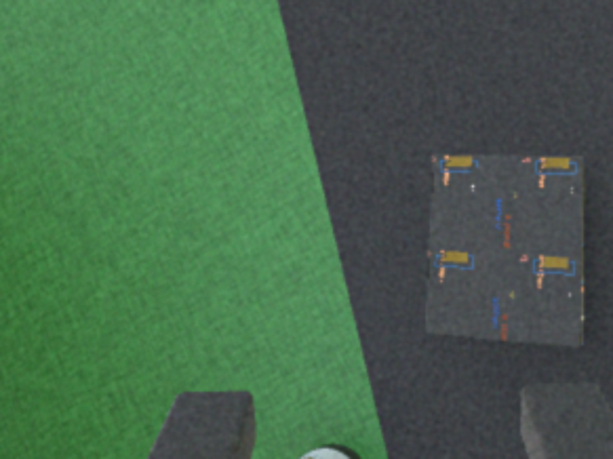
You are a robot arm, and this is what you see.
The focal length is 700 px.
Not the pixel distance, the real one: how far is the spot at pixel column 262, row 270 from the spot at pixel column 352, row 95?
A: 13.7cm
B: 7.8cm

A: 13.7cm

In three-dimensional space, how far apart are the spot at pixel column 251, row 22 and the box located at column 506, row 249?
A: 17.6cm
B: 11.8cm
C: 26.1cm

C: 26.1cm

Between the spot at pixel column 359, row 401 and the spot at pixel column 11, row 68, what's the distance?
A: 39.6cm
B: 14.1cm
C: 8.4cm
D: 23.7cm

A: 39.6cm

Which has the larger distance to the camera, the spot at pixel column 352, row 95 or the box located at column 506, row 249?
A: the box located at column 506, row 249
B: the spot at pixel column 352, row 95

B: the spot at pixel column 352, row 95

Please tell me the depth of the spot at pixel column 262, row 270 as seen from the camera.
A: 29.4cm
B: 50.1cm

B: 50.1cm

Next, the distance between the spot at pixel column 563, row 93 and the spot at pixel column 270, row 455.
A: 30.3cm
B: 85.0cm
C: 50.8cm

A: 30.3cm

